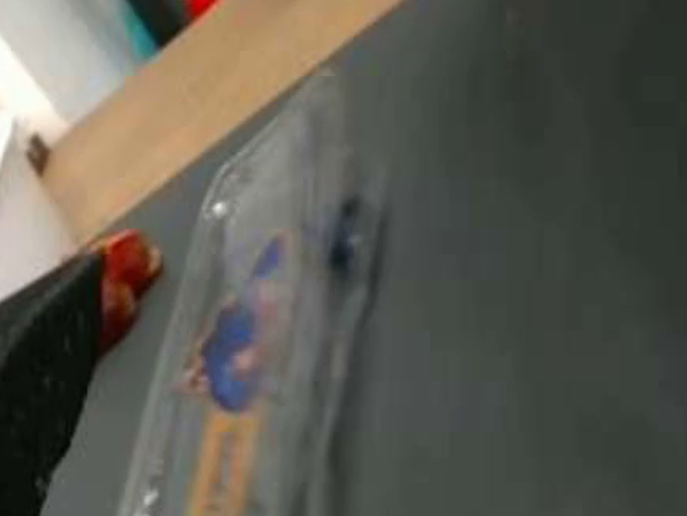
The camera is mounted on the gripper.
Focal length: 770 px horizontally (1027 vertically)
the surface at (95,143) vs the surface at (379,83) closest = the surface at (379,83)
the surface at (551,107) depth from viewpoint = 341 mm
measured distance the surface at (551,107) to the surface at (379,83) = 132 mm
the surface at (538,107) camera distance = 347 mm
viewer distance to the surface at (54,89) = 817 mm
